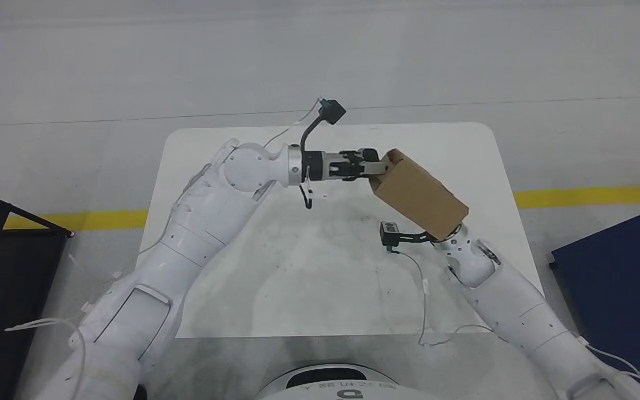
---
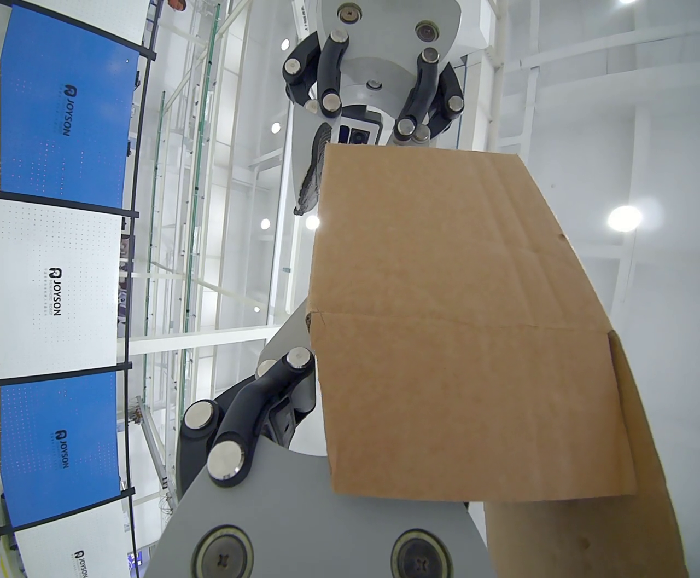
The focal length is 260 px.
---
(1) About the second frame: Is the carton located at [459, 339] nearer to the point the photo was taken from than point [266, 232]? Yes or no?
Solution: yes
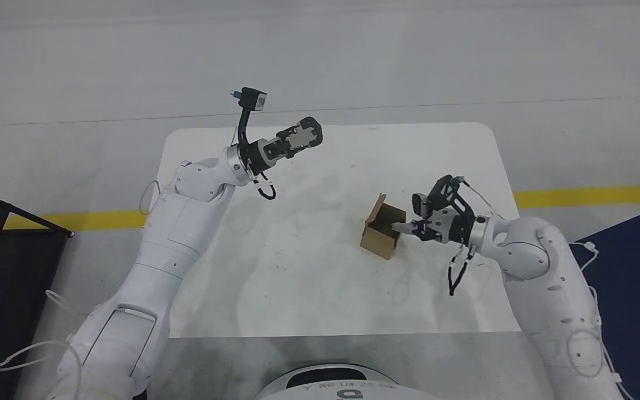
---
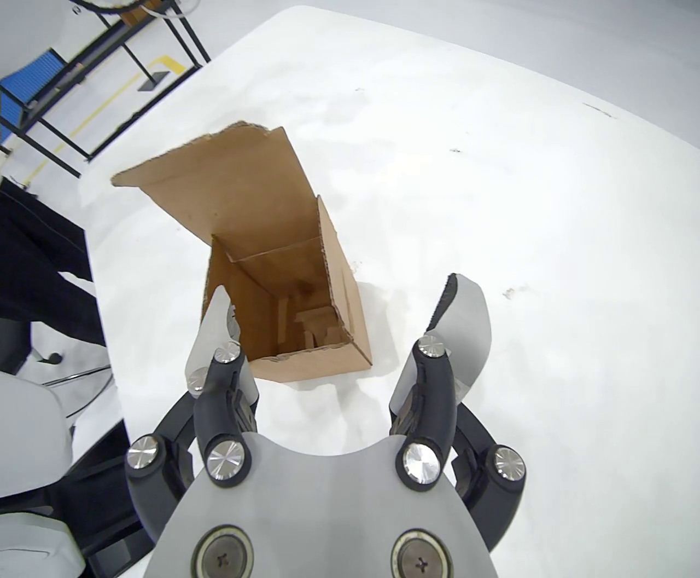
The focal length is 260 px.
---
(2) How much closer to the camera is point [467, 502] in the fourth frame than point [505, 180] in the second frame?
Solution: 0.02 meters
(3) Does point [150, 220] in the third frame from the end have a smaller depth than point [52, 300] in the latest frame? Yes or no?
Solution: no
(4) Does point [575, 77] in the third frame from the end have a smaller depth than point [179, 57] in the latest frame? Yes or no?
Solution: no
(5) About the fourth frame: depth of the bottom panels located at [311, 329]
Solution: 0.23 meters
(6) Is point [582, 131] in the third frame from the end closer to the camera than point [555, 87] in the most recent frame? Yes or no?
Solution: no
